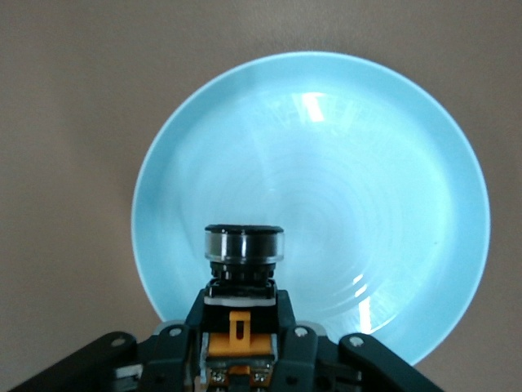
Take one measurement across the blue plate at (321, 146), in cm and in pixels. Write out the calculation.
Real size ≈ 18.2 cm
Edges: (142, 167), (488, 229)
Size in the image = √((488 − 142)² + (229 − 167)²) = 352 px
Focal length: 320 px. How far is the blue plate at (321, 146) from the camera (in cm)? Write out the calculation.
Depth = focal length × real size ÷ size in the image = 320 × 18.2 ÷ 352 = 16.5 cm
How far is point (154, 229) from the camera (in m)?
0.182
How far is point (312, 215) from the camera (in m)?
0.183
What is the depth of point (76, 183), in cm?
19.2
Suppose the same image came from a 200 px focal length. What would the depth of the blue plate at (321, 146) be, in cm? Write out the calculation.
Depth = focal length × real size ÷ size in the image = 200 × 18.2 ÷ 352 = 10.3 cm
